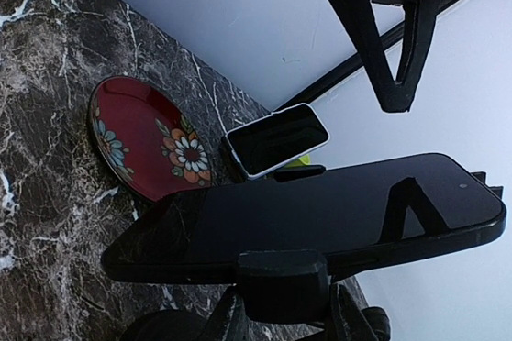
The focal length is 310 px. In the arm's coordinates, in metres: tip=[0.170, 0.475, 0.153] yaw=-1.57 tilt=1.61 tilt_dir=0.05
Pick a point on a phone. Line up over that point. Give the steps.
Phone: at (272, 141)
Going straight down, the gripper lands at: (286, 299)
Error right in the picture ≈ 0.054 m (measured parallel to the ground, though from here the point appears left of the landing spot)
Error up in the picture ≈ 0.343 m
Picture right, in the arm's axes = (cos(yaw), sin(yaw)) = (cos(-1.57), sin(-1.57)) = (0.001, -1.000)
Picture up, in the arm's axes = (-sin(yaw), cos(yaw)) = (1.000, 0.001)
Move = error right * picture right + error up * picture up = 0.054 * (0.001, -1.000) + 0.343 * (1.000, 0.001) = (0.343, -0.054) m
Goal = tip + move = (0.170, 0.475) + (0.343, -0.054) = (0.513, 0.421) m
Length of the move = sqrt(0.343^2 + (-0.054)^2) = 0.347 m
Lined up to begin with (within 0.02 m)? 0.347 >= 0.02, so no
